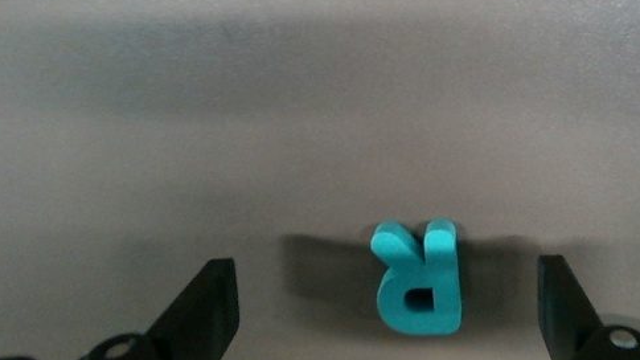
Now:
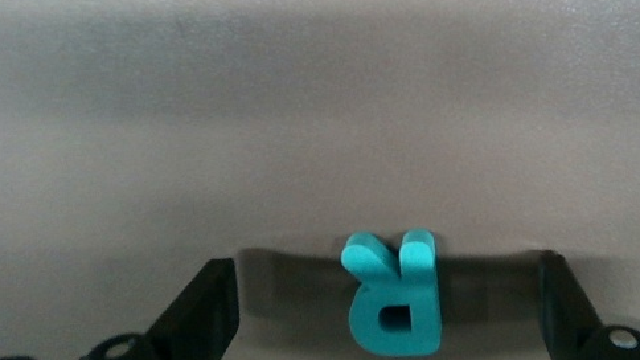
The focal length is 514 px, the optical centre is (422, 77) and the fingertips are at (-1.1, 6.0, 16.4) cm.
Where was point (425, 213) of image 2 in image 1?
[447, 204]
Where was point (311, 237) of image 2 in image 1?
[341, 225]
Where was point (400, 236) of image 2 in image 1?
[424, 225]
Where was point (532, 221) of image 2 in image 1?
[545, 213]
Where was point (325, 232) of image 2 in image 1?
[355, 221]
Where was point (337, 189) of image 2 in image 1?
[367, 182]
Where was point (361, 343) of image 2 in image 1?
[388, 322]
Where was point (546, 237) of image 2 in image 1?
[558, 227]
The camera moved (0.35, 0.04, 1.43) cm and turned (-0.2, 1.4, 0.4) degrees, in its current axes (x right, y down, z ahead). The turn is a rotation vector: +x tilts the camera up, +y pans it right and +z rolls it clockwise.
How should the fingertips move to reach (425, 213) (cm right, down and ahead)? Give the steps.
In image 1: (447, 204)
Lens distortion: small
Corrected for the turn = (447, 204) rotated by (0.2, -1.4, -0.4) degrees = (435, 202)
Parallax in y = 202 − 213 = -11 px
Pixels from centre = 202 − 77 = 125 px
Depth = (focal length × move down − pixels from centre × move ahead) ÷ parallax = (514 × 0.04 − 125 × 1.43) ÷ (-11) = (20.56 − 178.75) ÷ (-11) = -158.19 ÷ (-11) = 14.4 cm
Right of the camera = (x − centre x) × depth ÷ focal length = (425 − 422) × 14.4 ÷ 514 = 0.1 cm
Down from the camera = (y − centre y) × depth ÷ focal length = (213 − 77) × 14.4 ÷ 514 = 3.8 cm
From the fingertips = (right, down, depth) − fingertips = (0.1, 3.8, 14.4) − (-1.1, 6.0, 16.4) = (1.2, -2.2, -2.0) cm
Would the fingertips close on that exact spot? no
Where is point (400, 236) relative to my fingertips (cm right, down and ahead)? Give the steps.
In image 1: (424, 225)
Lens distortion: small
Corrected for the turn = (424, 225) rotated by (0.2, -1.4, -0.4) degrees = (412, 223)
Parallax in y = 223 − 236 = -13 px
Pixels from centre = 223 − 77 = 146 px
Depth = (focal length × move down − pixels from centre × move ahead) ÷ parallax = (514 × 0.04 − 146 × 1.43) ÷ (-13) = (20.56 − 208.78) ÷ (-13) = -188.22 ÷ (-13) = 14.5 cm
Right of the camera = (x − centre x) × depth ÷ focal length = (400 − 422) × 14.5 ÷ 514 = -0.6 cm
Down from the camera = (y − centre y) × depth ÷ focal length = (236 − 77) × 14.5 ÷ 514 = 4.5 cm
From the fingertips = (right, down, depth) − fingertips = (-0.6, 4.5, 14.5) − (-1.1, 6.0, 16.4) = (0.5, -1.5, -1.9) cm
Would the fingertips close on that exact spot? maybe
